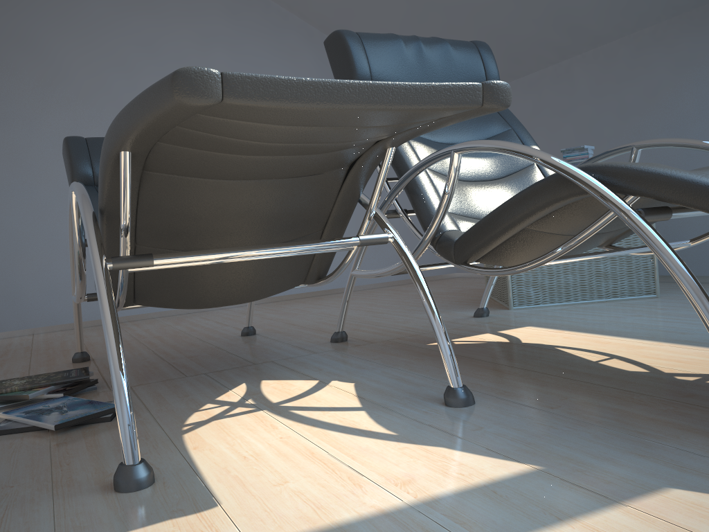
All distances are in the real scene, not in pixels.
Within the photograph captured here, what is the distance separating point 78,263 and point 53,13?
2851 mm

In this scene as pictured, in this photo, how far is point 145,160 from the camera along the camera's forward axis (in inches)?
53.1

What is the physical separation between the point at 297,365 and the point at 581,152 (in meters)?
1.96

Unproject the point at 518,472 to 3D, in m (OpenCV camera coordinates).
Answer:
(0.28, 0.36, 1.06)

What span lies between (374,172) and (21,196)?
2.62 meters

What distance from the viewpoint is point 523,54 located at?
4267 millimetres

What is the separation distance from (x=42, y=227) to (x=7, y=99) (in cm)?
83

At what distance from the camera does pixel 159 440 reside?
4.70 ft

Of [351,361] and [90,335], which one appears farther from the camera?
[90,335]

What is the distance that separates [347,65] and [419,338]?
111cm

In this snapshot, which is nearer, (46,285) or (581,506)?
(581,506)

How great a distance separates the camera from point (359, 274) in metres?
2.35

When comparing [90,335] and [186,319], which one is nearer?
[90,335]

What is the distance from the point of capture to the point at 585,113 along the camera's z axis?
4067 mm

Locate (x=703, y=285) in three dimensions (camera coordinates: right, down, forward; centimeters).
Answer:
(192, 10, 337)

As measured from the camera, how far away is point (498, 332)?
2.47 m

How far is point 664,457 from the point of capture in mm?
1063

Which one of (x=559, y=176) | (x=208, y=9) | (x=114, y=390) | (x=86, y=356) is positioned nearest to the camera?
(x=114, y=390)

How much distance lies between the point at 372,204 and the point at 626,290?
6.39 ft

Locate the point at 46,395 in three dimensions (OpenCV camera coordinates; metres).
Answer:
(-0.97, 0.41, 1.93)

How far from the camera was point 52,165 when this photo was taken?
13.2 feet

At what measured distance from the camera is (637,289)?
305 cm

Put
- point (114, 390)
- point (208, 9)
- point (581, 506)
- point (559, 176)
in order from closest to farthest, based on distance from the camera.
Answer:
point (581, 506)
point (114, 390)
point (559, 176)
point (208, 9)
